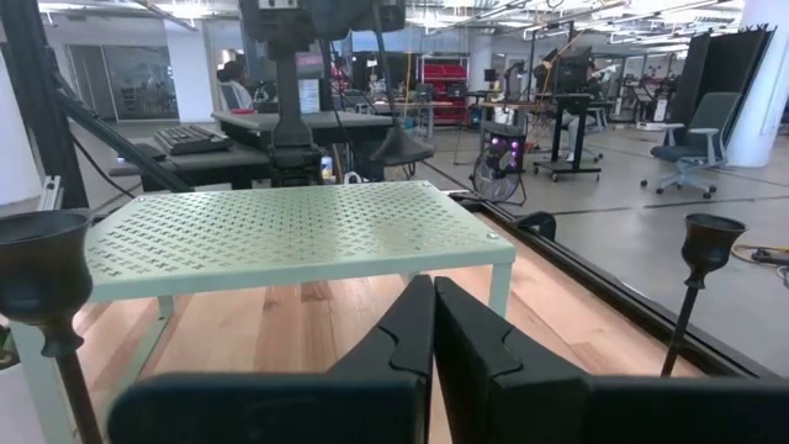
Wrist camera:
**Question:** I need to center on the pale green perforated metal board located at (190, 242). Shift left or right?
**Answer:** left

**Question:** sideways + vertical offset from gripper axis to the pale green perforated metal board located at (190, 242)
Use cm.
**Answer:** left: 16.2 cm; down: 5.9 cm

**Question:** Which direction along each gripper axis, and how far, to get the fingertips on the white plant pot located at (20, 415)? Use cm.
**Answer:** left: 26.2 cm; down: 15.6 cm; forward: 10.7 cm

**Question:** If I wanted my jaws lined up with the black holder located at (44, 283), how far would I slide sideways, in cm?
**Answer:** left: 12.0 cm

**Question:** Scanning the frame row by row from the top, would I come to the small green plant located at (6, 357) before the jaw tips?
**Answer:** no

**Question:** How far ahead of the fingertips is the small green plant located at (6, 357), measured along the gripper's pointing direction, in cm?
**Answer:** ~12.1 cm

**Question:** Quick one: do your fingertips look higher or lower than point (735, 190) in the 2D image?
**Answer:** lower

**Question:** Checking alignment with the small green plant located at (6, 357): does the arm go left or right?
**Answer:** left

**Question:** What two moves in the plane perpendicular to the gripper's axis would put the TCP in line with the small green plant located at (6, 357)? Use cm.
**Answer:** left: 27.1 cm; down: 12.0 cm

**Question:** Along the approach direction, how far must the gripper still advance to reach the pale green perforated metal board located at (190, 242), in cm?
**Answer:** ~17.2 cm

